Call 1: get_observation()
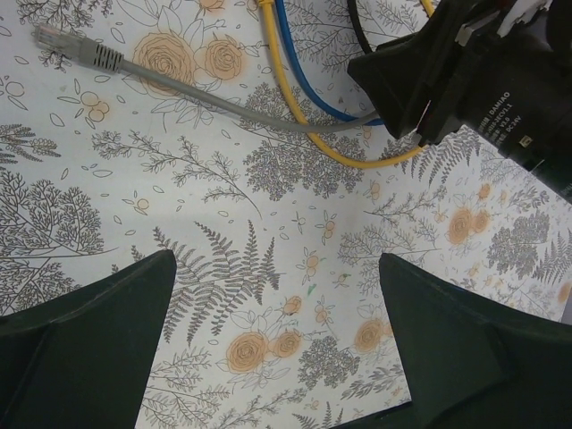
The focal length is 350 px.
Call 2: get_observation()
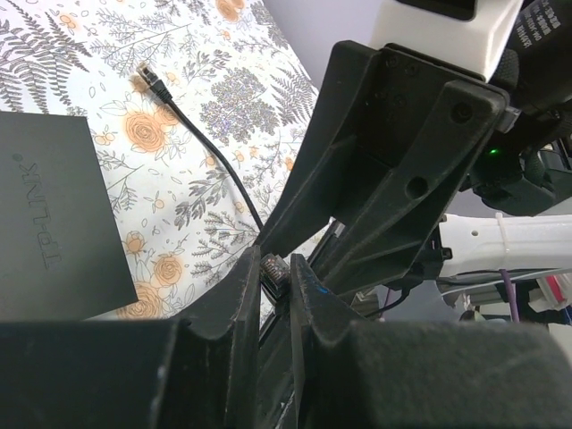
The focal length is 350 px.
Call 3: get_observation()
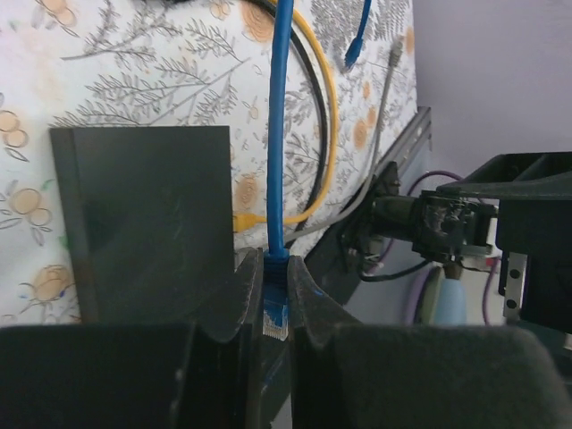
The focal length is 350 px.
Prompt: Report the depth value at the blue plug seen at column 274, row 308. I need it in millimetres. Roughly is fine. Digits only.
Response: 150

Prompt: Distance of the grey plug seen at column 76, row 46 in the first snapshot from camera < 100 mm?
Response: no

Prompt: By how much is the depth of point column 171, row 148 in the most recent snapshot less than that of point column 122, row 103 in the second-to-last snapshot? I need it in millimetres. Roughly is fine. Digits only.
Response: 148

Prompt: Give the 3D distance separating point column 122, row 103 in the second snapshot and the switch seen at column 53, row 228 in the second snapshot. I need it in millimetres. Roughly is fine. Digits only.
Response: 155

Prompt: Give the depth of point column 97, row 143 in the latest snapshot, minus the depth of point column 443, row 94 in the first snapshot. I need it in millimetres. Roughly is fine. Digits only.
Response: -46

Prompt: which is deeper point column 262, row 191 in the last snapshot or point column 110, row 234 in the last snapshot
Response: point column 262, row 191 in the last snapshot

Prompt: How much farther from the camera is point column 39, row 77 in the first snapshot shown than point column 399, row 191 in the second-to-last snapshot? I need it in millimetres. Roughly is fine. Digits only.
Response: 50

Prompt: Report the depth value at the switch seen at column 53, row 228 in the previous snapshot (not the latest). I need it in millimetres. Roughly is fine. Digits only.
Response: 246

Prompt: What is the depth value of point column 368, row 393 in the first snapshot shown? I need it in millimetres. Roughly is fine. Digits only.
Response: 405

